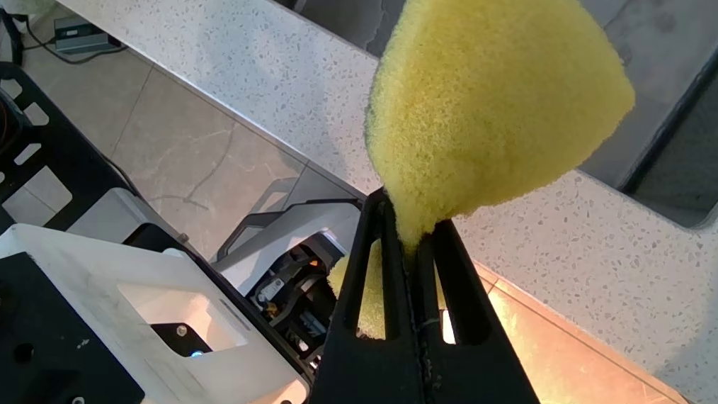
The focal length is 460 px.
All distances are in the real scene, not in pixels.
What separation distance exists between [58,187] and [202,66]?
21.0 centimetres

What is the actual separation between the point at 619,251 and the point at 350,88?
0.789ft

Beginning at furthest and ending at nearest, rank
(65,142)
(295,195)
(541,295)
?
(295,195) > (65,142) > (541,295)

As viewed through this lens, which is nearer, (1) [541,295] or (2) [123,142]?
(1) [541,295]

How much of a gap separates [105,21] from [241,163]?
0.87m

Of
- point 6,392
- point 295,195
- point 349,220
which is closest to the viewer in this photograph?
point 6,392

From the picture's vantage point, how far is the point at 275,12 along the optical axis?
1.310ft

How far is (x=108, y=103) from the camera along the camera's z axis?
56.48 inches

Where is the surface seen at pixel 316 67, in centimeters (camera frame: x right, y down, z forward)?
(-3.6, -11.2, 38.8)

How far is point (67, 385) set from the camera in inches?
7.45

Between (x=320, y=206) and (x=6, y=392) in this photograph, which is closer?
(x=6, y=392)

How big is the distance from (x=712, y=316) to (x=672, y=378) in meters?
0.05

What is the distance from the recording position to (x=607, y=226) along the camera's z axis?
331mm

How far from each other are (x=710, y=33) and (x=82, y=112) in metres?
1.58

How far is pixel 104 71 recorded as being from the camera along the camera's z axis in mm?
1453

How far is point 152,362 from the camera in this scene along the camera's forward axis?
225mm

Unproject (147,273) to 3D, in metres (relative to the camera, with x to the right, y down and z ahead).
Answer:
(-0.151, 0.051, 0.323)

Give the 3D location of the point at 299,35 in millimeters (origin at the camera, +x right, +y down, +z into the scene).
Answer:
(-50, -140, 393)

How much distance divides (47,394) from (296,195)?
1070mm

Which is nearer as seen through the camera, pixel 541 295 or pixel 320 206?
pixel 541 295

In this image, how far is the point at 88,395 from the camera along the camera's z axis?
0.19 metres

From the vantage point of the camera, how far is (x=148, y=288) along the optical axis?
31.2 centimetres

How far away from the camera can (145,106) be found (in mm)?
1405
